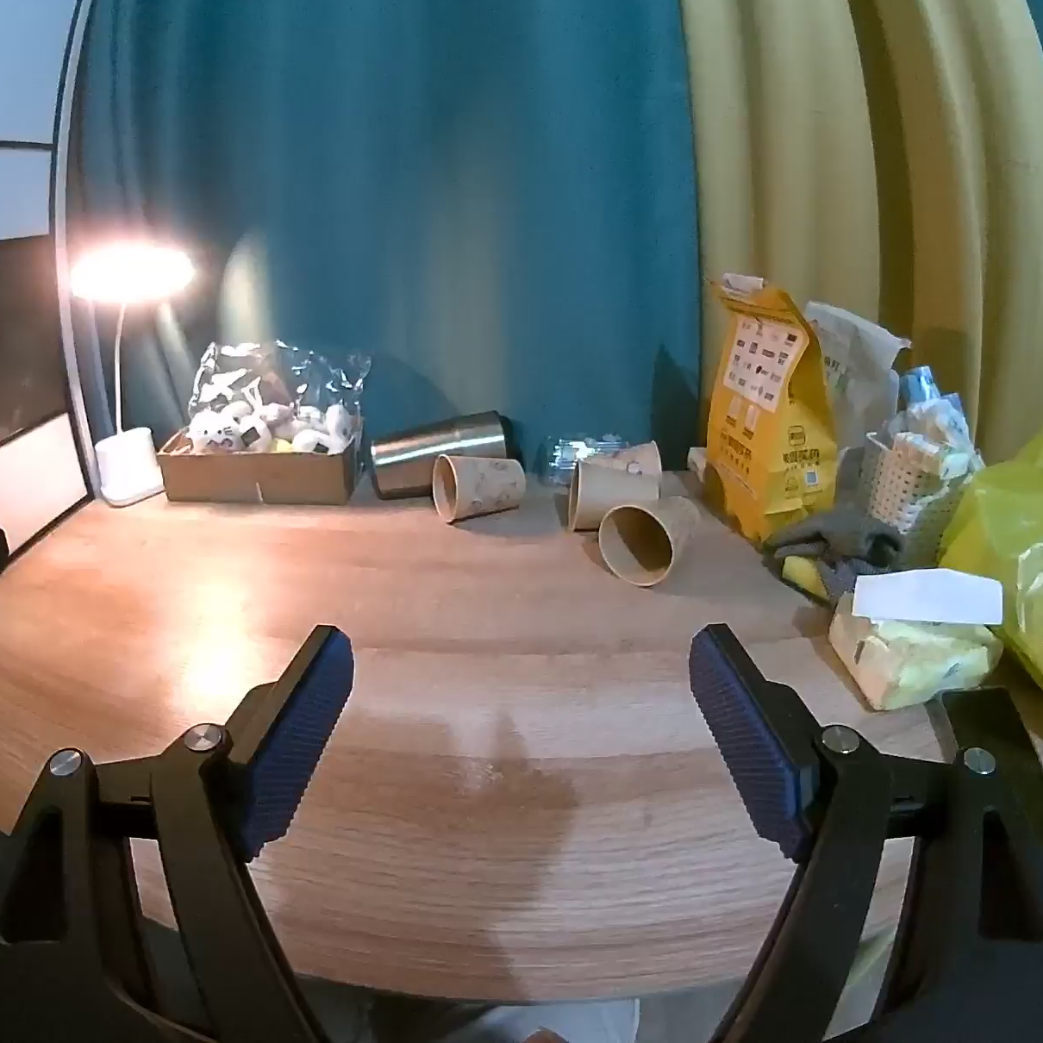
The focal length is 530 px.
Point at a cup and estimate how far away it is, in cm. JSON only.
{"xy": [468, 484], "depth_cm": 53.0}
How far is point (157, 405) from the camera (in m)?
0.606
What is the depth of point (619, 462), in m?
0.569
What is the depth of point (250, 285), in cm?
56.8
